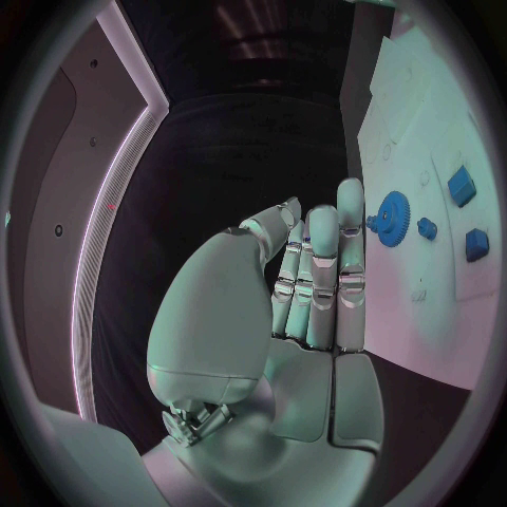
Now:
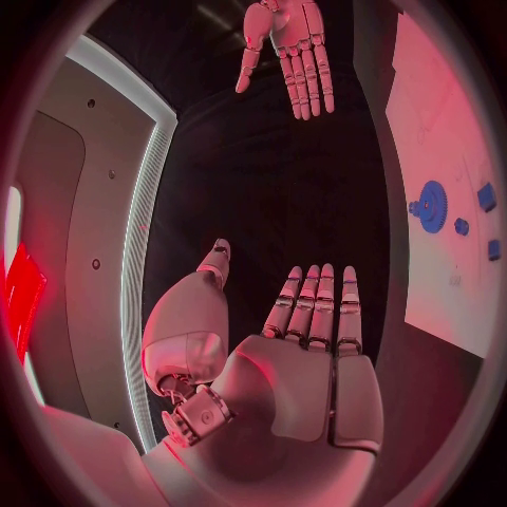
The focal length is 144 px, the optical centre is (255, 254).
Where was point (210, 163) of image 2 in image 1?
[188, 160]
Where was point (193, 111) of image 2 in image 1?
[185, 106]
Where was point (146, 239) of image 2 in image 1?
[112, 219]
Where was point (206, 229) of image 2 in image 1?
[171, 224]
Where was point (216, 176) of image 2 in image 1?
[190, 174]
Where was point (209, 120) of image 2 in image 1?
[197, 119]
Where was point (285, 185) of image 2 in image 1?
[255, 197]
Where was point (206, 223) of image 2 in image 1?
[172, 217]
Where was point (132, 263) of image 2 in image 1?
[94, 240]
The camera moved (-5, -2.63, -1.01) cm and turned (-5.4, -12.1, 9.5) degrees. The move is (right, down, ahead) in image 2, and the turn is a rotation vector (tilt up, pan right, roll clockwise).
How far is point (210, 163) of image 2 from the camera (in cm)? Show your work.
Match in image 1: (188, 160)
Lens distortion: too large to triangulate
Depth ≈ 90.1 cm
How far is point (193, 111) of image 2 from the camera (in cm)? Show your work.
Match in image 1: (185, 106)
Lens distortion: too large to triangulate
Depth ≈ 112.6 cm
